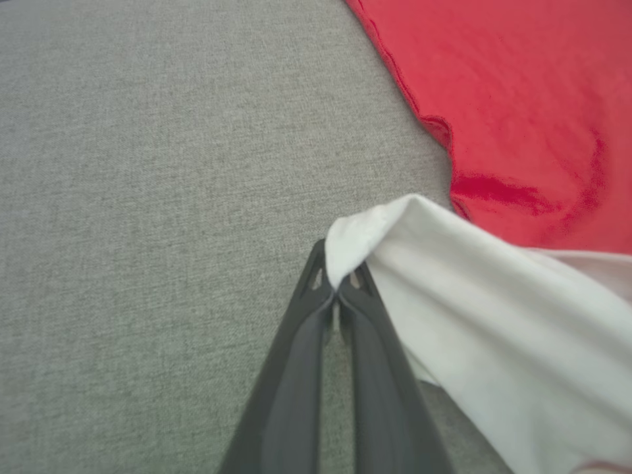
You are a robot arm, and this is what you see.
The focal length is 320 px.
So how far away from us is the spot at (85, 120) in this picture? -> approximately 0.154 metres
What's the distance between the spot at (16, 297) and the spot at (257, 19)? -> approximately 0.191 metres
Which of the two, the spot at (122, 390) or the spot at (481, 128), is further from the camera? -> the spot at (481, 128)
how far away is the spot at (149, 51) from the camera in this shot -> approximately 0.179 metres
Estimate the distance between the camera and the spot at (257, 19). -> approximately 0.195 metres
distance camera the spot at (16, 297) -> approximately 0.117 metres
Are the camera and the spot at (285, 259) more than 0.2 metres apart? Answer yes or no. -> no
